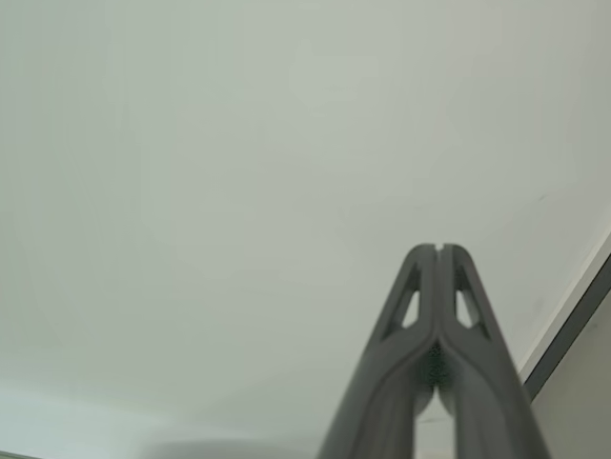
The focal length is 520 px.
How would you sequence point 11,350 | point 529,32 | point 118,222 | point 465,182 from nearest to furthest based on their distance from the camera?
point 529,32
point 465,182
point 118,222
point 11,350

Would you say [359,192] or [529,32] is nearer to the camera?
[529,32]

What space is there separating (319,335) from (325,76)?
45.9 centimetres

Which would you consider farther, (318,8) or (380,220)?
(380,220)

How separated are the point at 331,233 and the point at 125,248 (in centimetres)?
31.3

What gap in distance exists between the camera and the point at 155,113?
2.420ft

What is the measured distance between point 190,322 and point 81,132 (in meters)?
0.350

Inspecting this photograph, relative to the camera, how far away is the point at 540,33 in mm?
586

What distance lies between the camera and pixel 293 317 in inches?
35.92

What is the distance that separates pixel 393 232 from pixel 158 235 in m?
0.350

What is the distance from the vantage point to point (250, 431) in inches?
43.49

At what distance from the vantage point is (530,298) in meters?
0.816

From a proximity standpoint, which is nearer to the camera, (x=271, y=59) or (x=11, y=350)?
(x=271, y=59)

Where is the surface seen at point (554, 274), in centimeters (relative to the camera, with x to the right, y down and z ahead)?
(40.1, 7.4, 78.1)

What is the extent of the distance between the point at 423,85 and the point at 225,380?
664mm

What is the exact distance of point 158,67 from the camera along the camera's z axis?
0.702m

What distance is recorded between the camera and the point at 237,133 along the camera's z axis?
736 millimetres

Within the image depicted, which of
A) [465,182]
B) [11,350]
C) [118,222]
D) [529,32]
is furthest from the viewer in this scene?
[11,350]

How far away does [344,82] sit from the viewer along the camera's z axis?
66.9 centimetres

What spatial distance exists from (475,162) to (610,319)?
363 mm

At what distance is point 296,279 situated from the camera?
863 mm

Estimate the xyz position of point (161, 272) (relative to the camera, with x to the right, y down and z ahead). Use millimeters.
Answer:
(-217, 66, 893)

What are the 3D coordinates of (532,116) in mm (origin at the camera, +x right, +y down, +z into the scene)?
(298, -154, 644)
